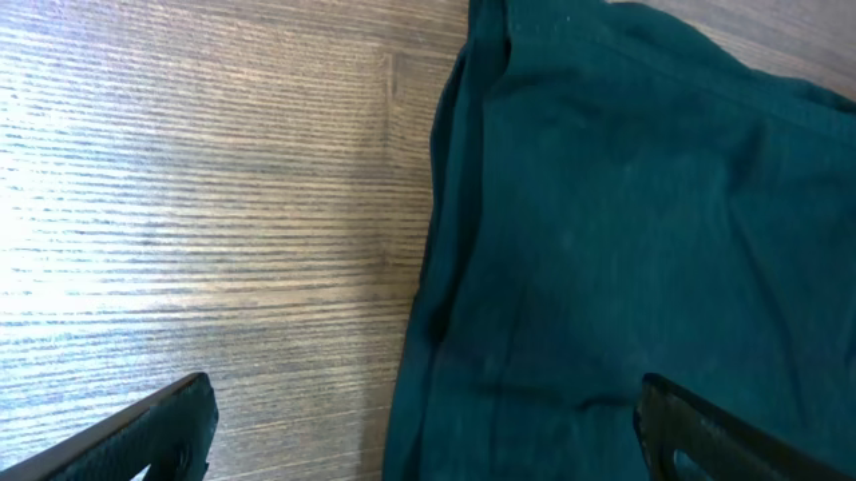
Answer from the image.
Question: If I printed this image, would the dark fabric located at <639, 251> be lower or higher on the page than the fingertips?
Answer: Higher.

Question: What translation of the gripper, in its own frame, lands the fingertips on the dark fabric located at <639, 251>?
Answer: 0.103 meters to the right, then 0.025 meters down, then 0.117 meters forward.

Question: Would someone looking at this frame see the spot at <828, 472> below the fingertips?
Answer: Yep.

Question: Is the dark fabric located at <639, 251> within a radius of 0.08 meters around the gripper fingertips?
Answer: Nope.

